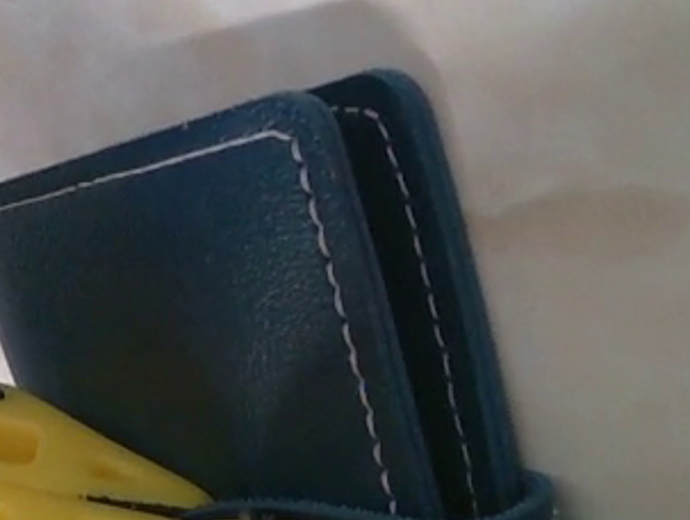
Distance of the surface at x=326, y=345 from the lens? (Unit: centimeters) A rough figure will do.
Approximately 8 centimeters.

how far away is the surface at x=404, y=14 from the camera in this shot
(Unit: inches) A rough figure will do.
I'd say 3 inches.

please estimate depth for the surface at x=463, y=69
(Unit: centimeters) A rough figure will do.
Close to 8 centimeters.

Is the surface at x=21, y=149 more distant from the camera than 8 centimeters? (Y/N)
Y

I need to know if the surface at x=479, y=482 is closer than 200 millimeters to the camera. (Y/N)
Y

